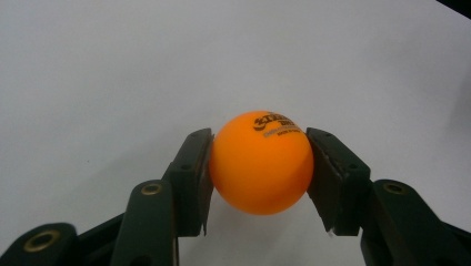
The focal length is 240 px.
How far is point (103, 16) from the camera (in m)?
0.19
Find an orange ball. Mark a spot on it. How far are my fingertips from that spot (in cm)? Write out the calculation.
Where the fingertips would meet: at (256, 149), depth: about 11.4 cm
Orange ball: at (262, 157), depth: about 6.7 cm
Ahead = object depth - fingertip depth = 6.7 - 11.4 = -4.7 cm
Right of the fingertips: about -0.2 cm
Down from the fingertips: about -0.1 cm
Distance = sqrt(ahead^2 + right^2 + down^2) = sqrt((-4.7)^2 + (-0.2)^2 + (-0.1)^2) = 4.7 cm
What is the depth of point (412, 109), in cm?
21.0
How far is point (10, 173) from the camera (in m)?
0.12
